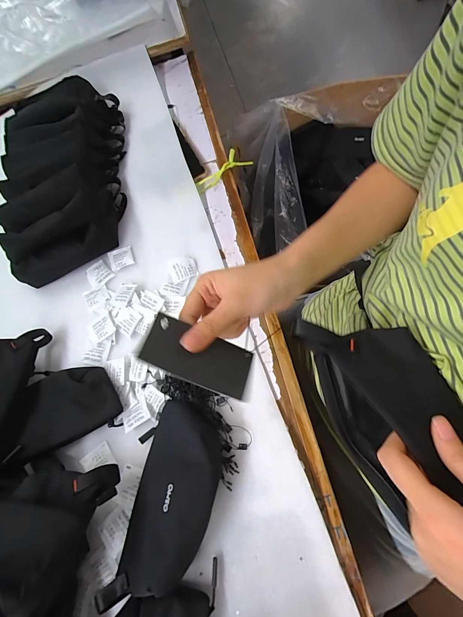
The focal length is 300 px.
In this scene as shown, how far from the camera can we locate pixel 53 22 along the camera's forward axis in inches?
22.45

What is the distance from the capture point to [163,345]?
229mm

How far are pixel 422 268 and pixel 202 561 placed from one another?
1.247ft

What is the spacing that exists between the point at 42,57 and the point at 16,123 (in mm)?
204

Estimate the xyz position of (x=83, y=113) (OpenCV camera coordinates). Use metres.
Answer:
(-0.265, -0.348, 0.530)

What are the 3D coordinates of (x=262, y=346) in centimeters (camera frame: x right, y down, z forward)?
(4.3, 5.2, 41.2)

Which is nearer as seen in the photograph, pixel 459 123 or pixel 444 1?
pixel 459 123

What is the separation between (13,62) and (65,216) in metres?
0.468

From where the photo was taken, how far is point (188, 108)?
596 millimetres

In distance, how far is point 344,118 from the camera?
844 mm

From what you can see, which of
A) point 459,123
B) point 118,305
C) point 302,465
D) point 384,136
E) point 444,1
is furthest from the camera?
point 444,1

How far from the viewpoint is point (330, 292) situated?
0.431 m

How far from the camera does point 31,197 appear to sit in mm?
471

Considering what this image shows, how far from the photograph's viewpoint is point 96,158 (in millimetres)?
505

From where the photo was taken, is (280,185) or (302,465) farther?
(280,185)

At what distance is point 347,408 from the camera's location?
26.4 cm

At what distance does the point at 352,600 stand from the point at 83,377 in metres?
0.389

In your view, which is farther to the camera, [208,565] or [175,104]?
[175,104]

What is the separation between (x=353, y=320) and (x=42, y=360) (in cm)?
44.6

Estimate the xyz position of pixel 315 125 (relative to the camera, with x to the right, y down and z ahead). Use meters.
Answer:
(0.243, -0.530, 0.860)

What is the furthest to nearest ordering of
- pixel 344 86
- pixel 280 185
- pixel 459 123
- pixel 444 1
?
pixel 444 1 > pixel 344 86 > pixel 280 185 > pixel 459 123

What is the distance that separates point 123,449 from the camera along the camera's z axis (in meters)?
0.387

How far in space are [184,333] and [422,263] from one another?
203 mm
